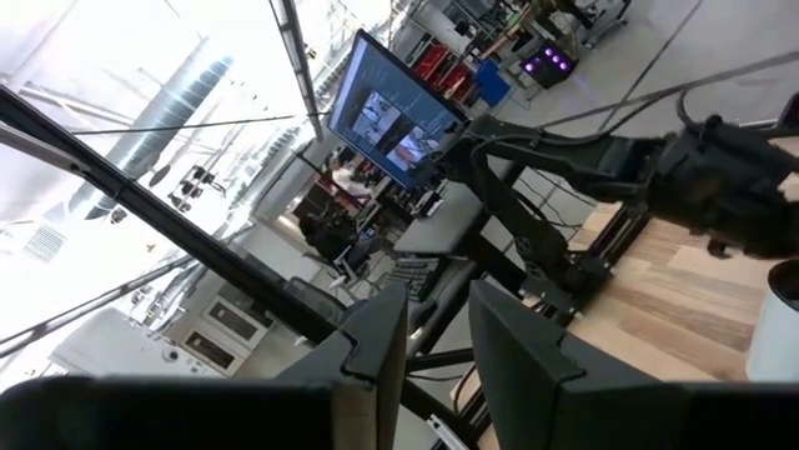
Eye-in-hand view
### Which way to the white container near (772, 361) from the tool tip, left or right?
Right

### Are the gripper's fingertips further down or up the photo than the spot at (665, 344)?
Up

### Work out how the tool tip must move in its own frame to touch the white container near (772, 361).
29.0 centimetres to the right, then 16.0 centimetres down, then 17.1 centimetres forward

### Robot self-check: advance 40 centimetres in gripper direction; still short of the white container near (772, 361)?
No

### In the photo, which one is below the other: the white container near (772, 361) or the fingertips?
The white container near (772, 361)

